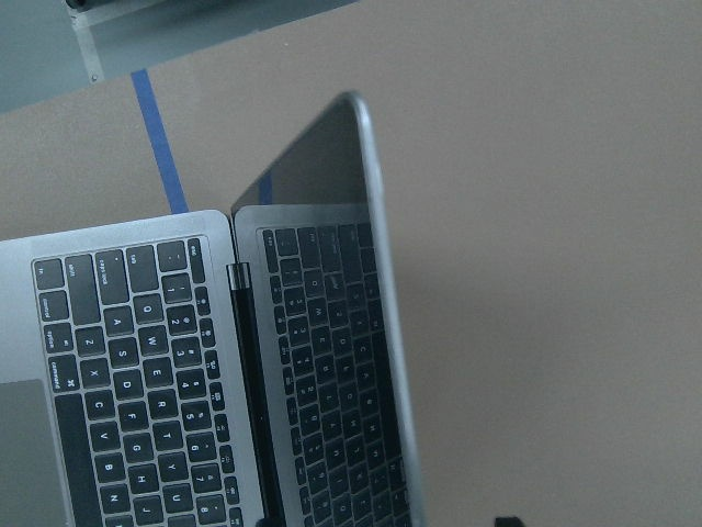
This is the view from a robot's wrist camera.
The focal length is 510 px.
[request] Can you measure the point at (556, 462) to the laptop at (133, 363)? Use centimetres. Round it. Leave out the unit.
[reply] 26
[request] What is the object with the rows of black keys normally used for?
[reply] It is used for computing tasks such as typing, browsing the web and running programs.
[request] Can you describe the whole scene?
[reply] An open silver laptop with a black keyboard lies sideways on a plain brown surface, and its dark screen reflects the keys. A strip of blue tape runs along the surface near the laptop's hinge. A grey area with a metallic edge is visible in the upper left corner.
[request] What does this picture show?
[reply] An open silver laptop with black keys sits on a brown surface, seen from above.
